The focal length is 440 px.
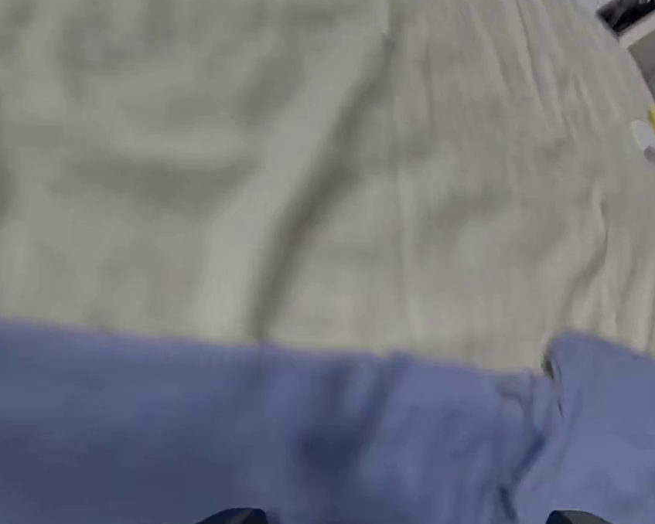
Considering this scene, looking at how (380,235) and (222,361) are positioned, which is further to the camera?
(380,235)

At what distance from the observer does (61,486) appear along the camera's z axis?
0.11m

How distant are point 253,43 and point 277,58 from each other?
1.5cm

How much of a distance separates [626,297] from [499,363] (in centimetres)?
23.1

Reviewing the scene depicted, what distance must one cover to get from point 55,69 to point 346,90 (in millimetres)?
153

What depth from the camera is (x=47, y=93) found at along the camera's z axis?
0.501 ft

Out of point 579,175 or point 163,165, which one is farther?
point 579,175

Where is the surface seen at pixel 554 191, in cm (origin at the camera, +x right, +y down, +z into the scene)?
(19.1, -6.6, 34.2)

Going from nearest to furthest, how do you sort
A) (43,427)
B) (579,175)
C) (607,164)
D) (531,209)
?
(43,427), (531,209), (579,175), (607,164)

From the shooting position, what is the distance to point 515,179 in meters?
0.31

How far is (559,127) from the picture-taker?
1.341 feet

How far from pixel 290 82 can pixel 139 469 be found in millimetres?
190

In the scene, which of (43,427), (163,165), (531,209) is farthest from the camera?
(531,209)

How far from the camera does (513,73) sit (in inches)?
15.48

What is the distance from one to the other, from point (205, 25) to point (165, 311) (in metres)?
0.15

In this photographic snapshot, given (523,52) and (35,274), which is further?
(523,52)

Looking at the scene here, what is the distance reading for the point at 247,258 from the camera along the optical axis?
173 millimetres

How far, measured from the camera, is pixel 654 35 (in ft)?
2.92

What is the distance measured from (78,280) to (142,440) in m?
0.06

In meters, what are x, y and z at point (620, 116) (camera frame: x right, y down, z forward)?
(0.473, -0.263, 0.605)

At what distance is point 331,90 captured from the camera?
23.6 cm

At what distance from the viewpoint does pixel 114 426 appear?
4.84 inches

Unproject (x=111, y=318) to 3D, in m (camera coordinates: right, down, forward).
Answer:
(-0.073, 0.017, 0.139)
